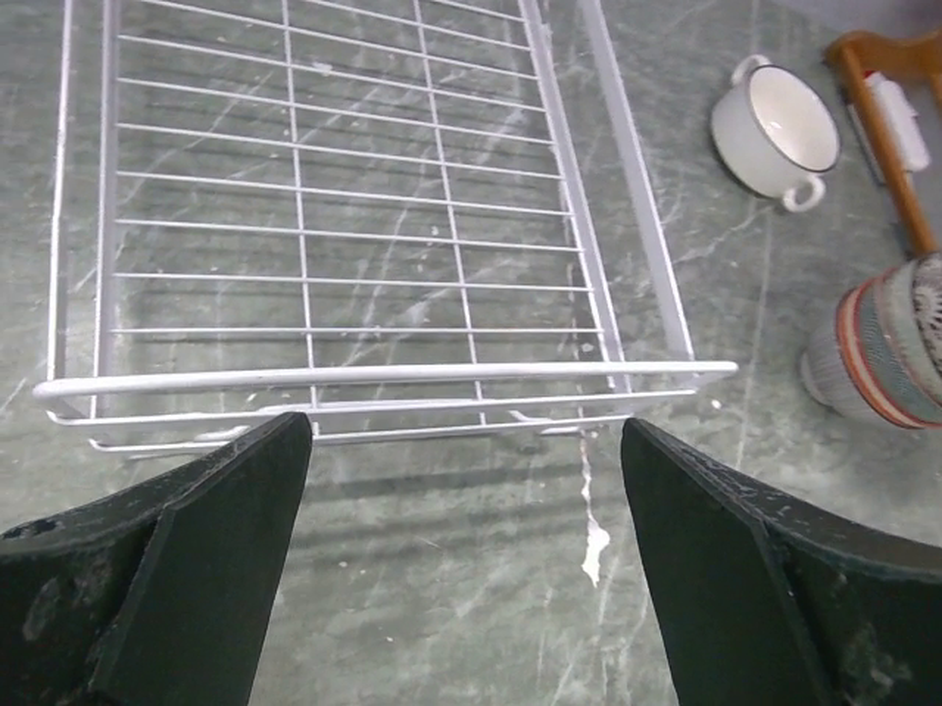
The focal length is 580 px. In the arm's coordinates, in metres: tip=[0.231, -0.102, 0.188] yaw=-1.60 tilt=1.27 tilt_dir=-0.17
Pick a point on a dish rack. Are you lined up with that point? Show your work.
Dish rack: at (348, 236)
Going straight down, the gripper lands at: (343, 504)
Gap right in the picture: about -0.012 m
Gap up in the picture: about 0.158 m
Picture right, in the arm's axes = (cos(yaw), sin(yaw)) = (cos(-1.60), sin(-1.60)) = (-0.029, -1.000)
Picture up, in the arm's axes = (-sin(yaw), cos(yaw)) = (1.000, -0.029)
Move = gap right * picture right + gap up * picture up = -0.012 * (-0.029, -1.000) + 0.158 * (1.000, -0.029) = (0.158, 0.007) m
Goal = tip + move = (0.231, -0.102) + (0.158, 0.007) = (0.389, -0.095) m
Distance to move = sqrt(0.158^2 + 0.007^2) = 0.158 m
Lined up (within 0.02 m)? 0.158 >= 0.02, so no
